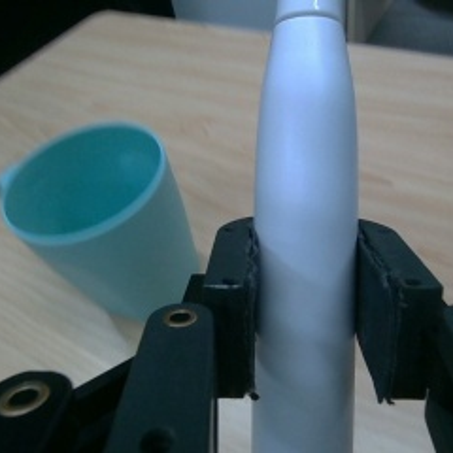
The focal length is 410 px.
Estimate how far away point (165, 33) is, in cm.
52.6
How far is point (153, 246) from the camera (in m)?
0.223
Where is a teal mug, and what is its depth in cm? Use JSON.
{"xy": [89, 193], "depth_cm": 26.2}
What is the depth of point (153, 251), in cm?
22.5
